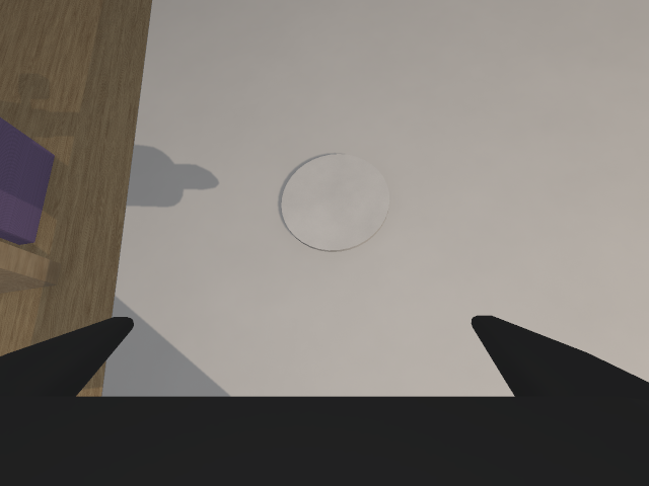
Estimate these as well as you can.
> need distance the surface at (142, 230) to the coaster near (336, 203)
~17.9 centimetres
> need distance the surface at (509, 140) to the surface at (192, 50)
~35.3 centimetres
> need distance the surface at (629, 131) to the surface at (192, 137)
~39.3 centimetres
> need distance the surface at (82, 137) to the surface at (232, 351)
~167.9 centimetres
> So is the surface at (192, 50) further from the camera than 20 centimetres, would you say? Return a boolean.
true
